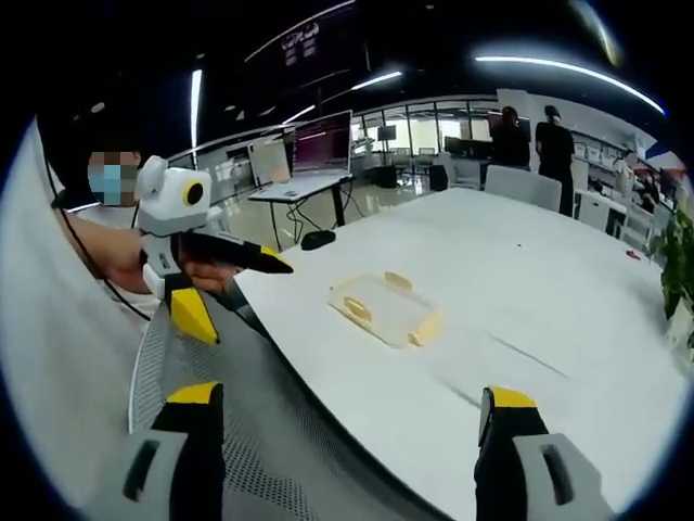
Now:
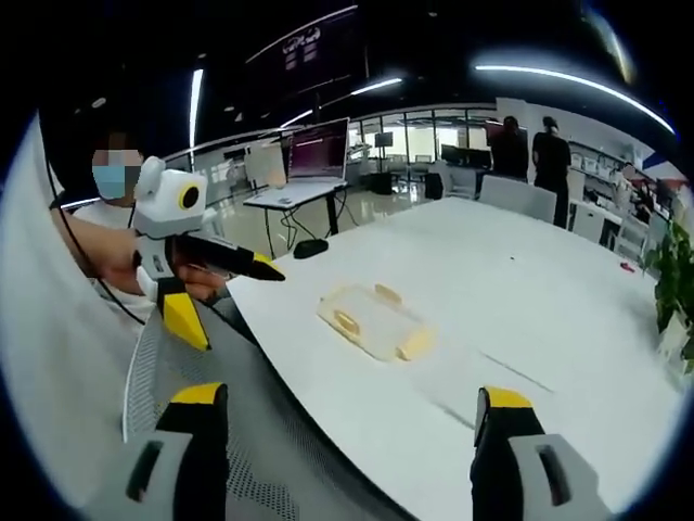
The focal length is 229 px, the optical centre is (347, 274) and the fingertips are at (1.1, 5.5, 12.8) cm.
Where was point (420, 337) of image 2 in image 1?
[431, 322]
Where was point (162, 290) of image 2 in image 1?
[169, 286]
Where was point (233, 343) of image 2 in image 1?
[243, 336]
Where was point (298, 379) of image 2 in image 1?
[312, 371]
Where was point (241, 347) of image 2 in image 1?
[251, 341]
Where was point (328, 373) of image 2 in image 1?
[340, 362]
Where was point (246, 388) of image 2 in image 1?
[256, 382]
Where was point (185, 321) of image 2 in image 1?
[194, 316]
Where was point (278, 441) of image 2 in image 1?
[290, 434]
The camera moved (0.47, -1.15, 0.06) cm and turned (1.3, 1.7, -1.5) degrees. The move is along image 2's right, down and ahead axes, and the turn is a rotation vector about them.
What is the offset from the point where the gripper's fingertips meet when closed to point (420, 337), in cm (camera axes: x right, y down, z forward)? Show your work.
Same point in image 1: (431, 322)
Lens distortion: small
Corrected for the turn = (431, 322) rotated by (-1.3, -1.7, 1.5) degrees = (422, 329)
Shift in y = 329 - 337 = -8 px, too small to triangulate
Depth by eye ~ 32.7 cm
Right of the camera ~ 11.0 cm
Down from the camera ~ 9.6 cm
Offset = (right, down, depth) - fingertips = (11.0, 9.6, 32.7) - (1.1, 5.5, 12.8) = (9.9, 4.1, 19.9) cm
Between the fingers? no
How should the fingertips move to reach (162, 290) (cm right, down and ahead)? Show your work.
Same point in image 1: (169, 286)
Lens distortion: too large to triangulate
Depth by eye ~ 13.6 cm
Right of the camera ~ -14.6 cm
Down from the camera ~ 1.3 cm
Offset = (right, down, depth) - fingertips = (-14.6, 1.3, 13.6) - (1.1, 5.5, 12.8) = (-15.7, -4.2, 0.8) cm
Between the fingers? no
